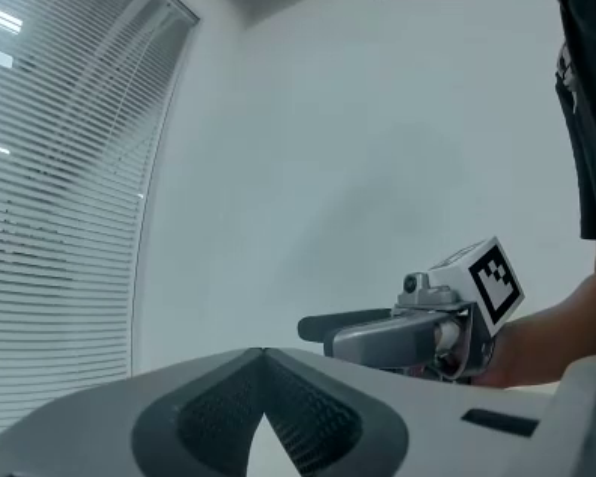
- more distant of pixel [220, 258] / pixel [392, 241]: pixel [220, 258]
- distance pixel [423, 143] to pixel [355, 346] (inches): 25.5
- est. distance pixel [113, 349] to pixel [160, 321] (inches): 6.7
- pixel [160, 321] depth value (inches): 24.6
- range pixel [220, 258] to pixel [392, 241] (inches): 22.3
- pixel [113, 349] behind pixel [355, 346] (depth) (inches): 13.6
